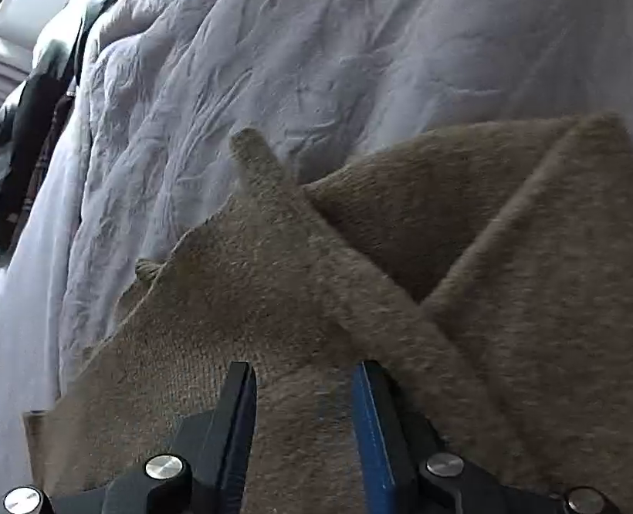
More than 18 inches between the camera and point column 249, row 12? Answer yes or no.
no
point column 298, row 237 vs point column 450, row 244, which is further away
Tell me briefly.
Point column 298, row 237, by depth.
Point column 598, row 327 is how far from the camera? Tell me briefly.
Close to 3.2 inches.
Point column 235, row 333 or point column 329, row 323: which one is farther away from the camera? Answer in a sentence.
I think point column 235, row 333.
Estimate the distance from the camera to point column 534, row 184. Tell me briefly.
Roughly 3.8 inches from the viewpoint.
